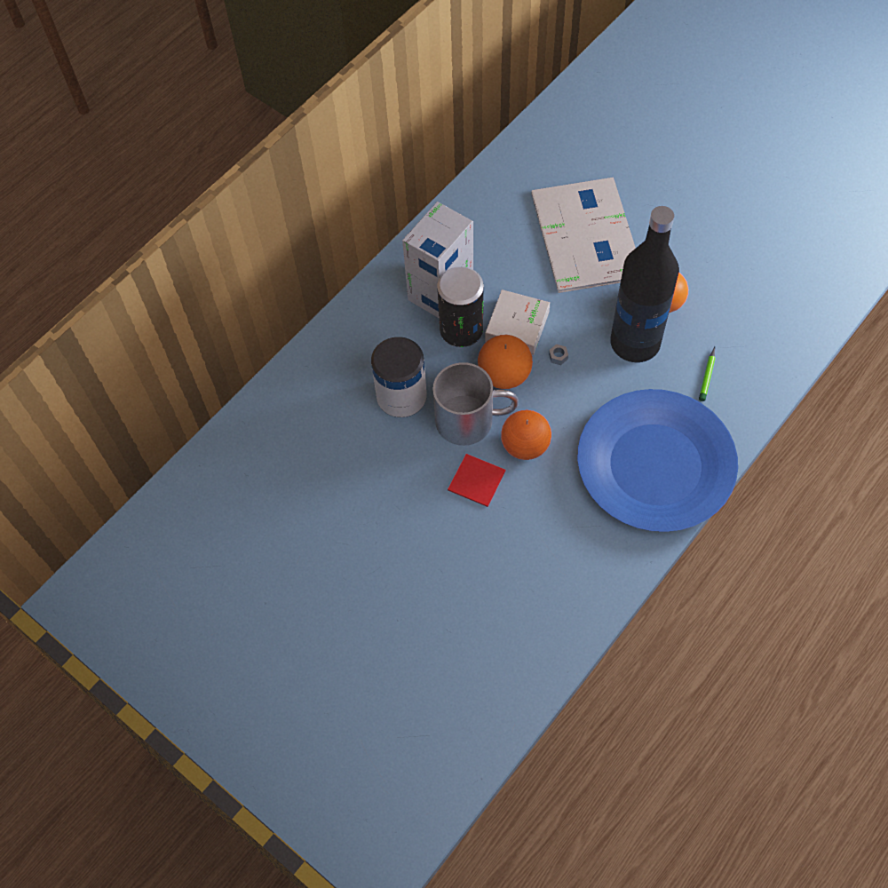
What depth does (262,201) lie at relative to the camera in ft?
6.155

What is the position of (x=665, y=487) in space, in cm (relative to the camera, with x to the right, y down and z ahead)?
(31.2, 6.2, 168.6)

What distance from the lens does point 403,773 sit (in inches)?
59.76

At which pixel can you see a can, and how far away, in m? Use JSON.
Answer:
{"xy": [399, 376], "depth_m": 1.659}

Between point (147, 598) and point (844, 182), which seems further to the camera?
point (844, 182)

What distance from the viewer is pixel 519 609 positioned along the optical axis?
1.614 m

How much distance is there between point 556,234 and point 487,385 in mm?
335

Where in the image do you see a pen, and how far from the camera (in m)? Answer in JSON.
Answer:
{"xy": [707, 376], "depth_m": 1.761}

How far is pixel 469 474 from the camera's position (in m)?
1.704

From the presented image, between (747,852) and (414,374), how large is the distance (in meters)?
1.168

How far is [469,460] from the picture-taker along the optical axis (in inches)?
67.48

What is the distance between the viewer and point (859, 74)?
2037mm

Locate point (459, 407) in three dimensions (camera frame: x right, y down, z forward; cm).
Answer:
(2.3, -5.4, 175.5)

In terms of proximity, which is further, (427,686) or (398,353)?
(398,353)

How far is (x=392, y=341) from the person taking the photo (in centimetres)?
168.6

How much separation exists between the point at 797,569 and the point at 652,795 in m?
0.559

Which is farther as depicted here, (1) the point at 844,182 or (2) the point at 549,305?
(1) the point at 844,182

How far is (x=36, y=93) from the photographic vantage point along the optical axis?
3112mm

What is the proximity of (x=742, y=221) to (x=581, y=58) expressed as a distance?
42.8cm
